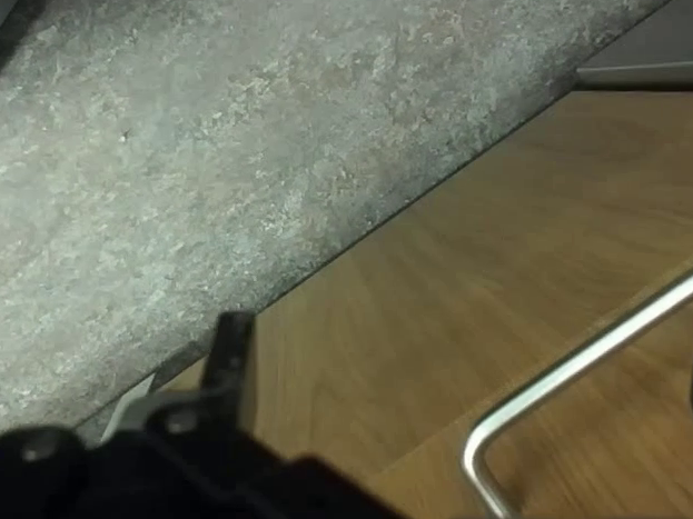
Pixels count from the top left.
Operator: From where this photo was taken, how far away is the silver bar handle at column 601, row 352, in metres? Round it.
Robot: 0.24 metres.
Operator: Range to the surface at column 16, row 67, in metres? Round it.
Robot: 0.94 metres.
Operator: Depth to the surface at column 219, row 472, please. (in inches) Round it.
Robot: 4 inches.
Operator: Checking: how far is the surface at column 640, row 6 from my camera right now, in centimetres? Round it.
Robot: 100 centimetres.
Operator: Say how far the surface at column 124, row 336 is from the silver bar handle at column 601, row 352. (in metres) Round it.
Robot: 0.84 metres.
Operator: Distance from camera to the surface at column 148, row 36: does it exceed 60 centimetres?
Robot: Yes.
